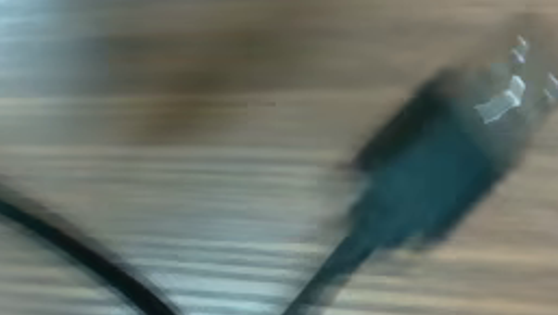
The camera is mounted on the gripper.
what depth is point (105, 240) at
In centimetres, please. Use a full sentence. Point (105, 240) appears at a camera distance of 18.2 centimetres.
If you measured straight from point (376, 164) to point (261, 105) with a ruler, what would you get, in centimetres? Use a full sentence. As the crow flies, point (376, 164) to point (261, 105) is 2.9 centimetres.
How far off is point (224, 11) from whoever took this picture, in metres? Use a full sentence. Point (224, 11) sits 0.158 metres from the camera.
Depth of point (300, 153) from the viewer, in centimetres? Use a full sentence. From the lens, point (300, 153) is about 16.0 centimetres away.
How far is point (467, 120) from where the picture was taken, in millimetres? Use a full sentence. The camera sees point (467, 120) at a depth of 147 millimetres.
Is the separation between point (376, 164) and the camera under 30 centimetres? yes
